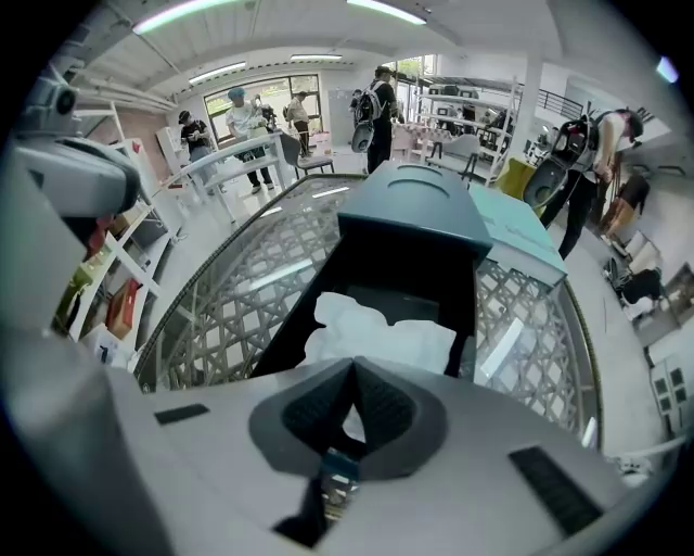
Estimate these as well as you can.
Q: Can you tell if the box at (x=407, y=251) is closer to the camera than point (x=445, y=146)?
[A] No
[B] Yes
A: B
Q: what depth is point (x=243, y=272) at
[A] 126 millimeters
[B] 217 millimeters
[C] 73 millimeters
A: B
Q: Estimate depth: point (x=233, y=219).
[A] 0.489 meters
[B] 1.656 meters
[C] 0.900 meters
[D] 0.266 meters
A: B
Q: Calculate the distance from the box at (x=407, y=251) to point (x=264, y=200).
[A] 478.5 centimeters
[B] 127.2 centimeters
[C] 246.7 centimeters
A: C
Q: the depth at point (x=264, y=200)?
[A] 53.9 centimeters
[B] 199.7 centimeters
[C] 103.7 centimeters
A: B
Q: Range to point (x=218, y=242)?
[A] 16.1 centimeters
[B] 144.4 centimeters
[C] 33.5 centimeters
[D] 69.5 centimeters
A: B
